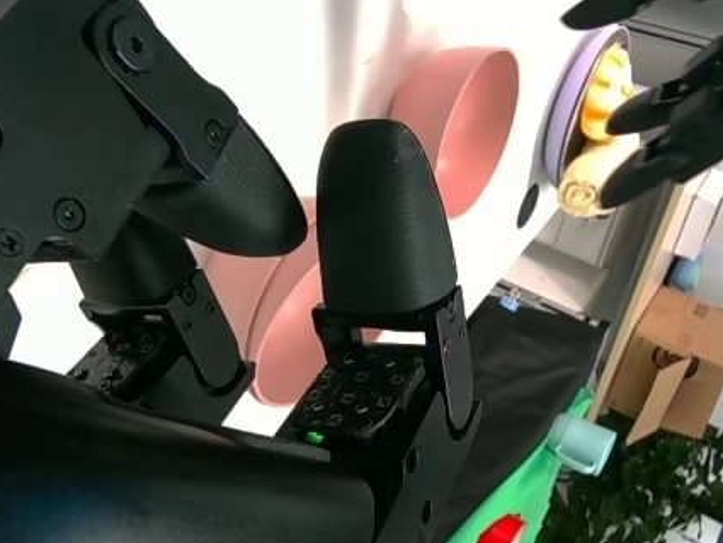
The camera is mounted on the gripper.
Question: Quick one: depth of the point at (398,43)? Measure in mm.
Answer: The camera is 430 millimeters from the point at (398,43).

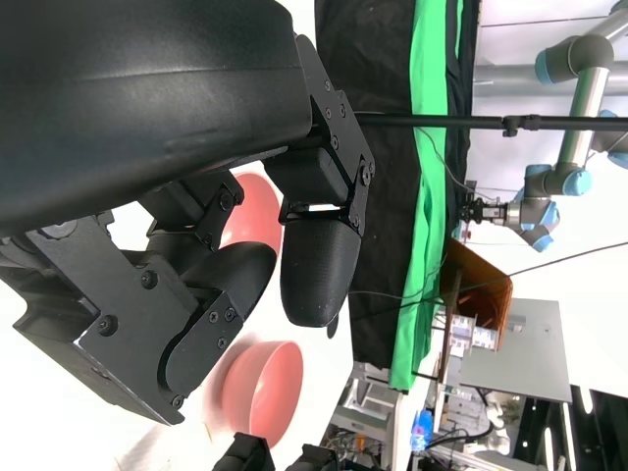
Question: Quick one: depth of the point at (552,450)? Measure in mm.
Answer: The camera is 3443 millimeters from the point at (552,450).

